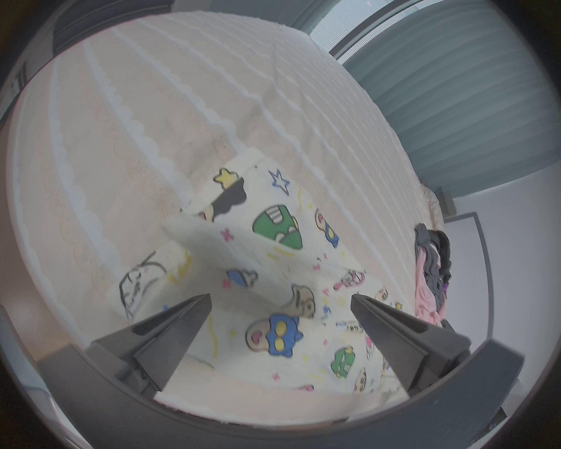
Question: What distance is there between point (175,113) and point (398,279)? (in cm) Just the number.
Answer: 51.2

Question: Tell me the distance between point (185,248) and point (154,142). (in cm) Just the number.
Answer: 10.4

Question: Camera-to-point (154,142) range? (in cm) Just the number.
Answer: 10.3

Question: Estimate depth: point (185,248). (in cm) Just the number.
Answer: 9.5

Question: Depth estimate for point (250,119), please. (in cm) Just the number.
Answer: 16.6

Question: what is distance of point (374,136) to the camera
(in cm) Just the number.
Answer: 44.5

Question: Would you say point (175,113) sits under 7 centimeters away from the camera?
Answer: no

